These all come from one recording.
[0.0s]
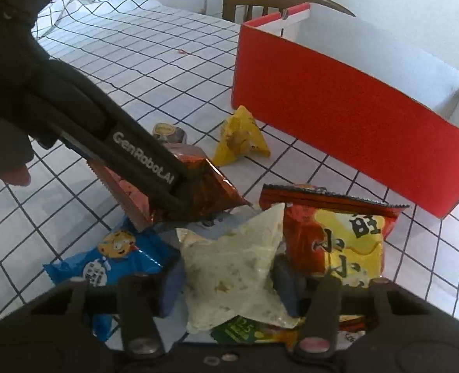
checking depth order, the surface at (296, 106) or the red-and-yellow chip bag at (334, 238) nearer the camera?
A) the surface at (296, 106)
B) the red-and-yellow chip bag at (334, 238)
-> B)
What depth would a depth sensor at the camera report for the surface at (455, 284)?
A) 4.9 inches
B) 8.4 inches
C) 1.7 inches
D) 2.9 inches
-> B)
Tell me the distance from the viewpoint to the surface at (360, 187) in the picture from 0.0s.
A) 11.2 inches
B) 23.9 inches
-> A)
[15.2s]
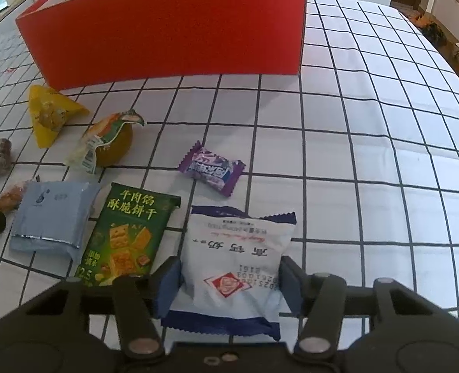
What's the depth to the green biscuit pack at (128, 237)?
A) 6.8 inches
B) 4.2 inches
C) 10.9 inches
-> A)
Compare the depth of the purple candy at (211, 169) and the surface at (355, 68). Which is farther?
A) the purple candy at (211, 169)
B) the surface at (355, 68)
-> B)
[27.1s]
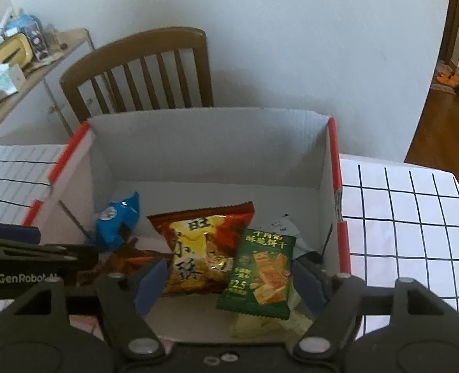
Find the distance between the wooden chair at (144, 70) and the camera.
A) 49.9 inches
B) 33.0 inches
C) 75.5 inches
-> B)
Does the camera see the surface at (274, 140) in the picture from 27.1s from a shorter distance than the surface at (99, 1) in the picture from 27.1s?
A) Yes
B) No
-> A)
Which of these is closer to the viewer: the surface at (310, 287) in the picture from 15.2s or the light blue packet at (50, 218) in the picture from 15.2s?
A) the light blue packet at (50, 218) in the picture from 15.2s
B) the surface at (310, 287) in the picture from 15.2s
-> B)
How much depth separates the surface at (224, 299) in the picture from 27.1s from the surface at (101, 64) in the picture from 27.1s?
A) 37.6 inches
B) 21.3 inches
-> B)
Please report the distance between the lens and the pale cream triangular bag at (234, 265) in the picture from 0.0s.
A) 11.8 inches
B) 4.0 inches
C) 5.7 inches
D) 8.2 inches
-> C)
